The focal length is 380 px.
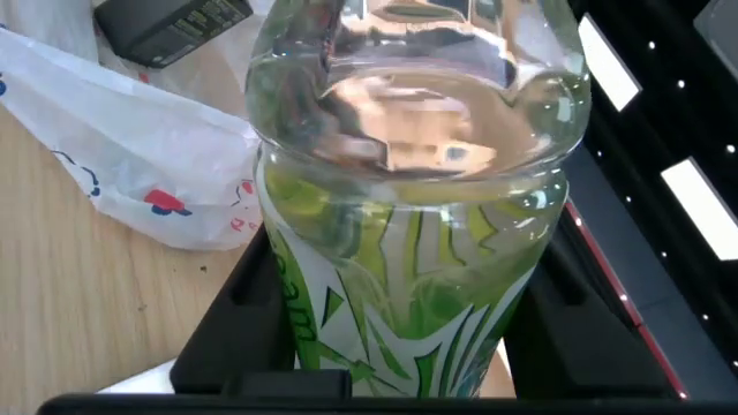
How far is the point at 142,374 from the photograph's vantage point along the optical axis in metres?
0.176

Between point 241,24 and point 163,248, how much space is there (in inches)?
11.00

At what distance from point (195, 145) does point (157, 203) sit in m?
0.038

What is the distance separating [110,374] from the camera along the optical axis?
16.4cm

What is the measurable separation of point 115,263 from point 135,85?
90 millimetres

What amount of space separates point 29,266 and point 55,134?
0.182 ft

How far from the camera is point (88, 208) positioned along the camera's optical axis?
0.188 metres

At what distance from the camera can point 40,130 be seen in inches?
6.02

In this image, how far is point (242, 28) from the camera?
1.312 ft

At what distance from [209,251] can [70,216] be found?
0.312ft

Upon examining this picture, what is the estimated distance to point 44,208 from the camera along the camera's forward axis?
16.9 centimetres

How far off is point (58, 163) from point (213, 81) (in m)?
0.231

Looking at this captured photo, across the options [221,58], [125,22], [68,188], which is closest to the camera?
[68,188]

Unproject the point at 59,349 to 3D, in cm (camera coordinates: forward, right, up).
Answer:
(15.0, -12.3, -5.6)

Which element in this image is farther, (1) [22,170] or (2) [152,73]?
(2) [152,73]

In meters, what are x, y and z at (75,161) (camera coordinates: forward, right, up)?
(0.164, -0.127, 0.021)

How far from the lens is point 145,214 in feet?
0.638

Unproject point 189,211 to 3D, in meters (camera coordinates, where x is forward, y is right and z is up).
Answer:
(0.205, -0.096, -0.001)

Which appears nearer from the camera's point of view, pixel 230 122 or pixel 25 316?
pixel 25 316

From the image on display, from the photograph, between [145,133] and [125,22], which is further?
[125,22]

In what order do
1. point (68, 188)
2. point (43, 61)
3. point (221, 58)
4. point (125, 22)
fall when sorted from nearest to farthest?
point (43, 61), point (68, 188), point (125, 22), point (221, 58)

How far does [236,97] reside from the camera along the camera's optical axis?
41.0 centimetres

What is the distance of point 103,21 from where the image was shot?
0.269 m
